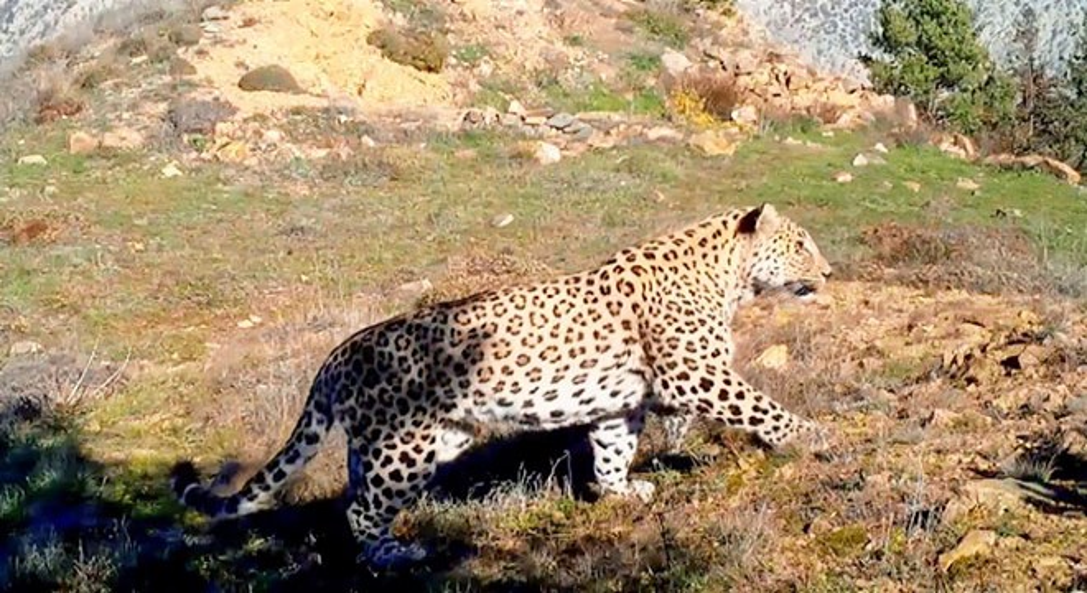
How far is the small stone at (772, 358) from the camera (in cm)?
1161.7
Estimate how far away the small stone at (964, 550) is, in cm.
620.7
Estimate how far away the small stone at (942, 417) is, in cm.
862.5
